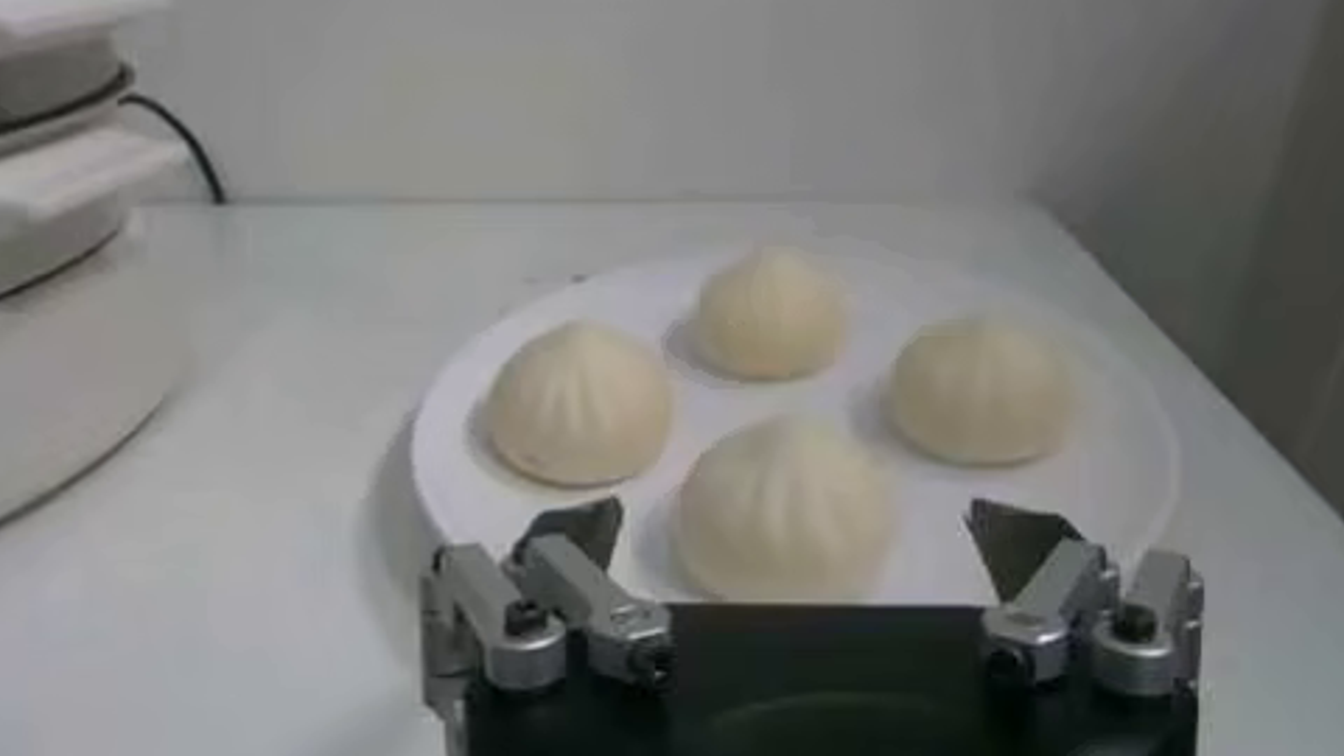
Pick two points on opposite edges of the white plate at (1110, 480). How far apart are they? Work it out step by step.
Actual size ≈ 31.0 cm
Edge pixels: (419, 419), (1172, 434)
Apparent size = √((1172 − 419)² + (434 − 419)²) = 753 px
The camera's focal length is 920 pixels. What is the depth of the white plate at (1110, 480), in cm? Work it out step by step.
Distance from the camera = focal length × actual size / apparent size = 920 × 31.0 / 753 = 37.9 cm
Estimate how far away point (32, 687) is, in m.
0.286
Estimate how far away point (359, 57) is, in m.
0.646
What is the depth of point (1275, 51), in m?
0.647
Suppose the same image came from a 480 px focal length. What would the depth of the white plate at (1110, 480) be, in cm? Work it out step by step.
Distance from the camera = focal length × actual size / apparent size = 480 × 31.0 / 753 = 19.8 cm
